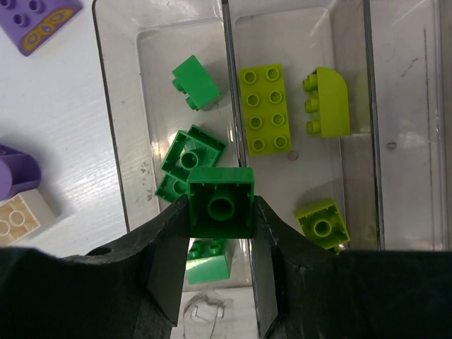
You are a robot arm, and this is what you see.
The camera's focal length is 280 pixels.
So is the small green brick at pixel 193,81 closer to the fingertips, or the dark green lego at pixel 220,192?
Answer:
The dark green lego
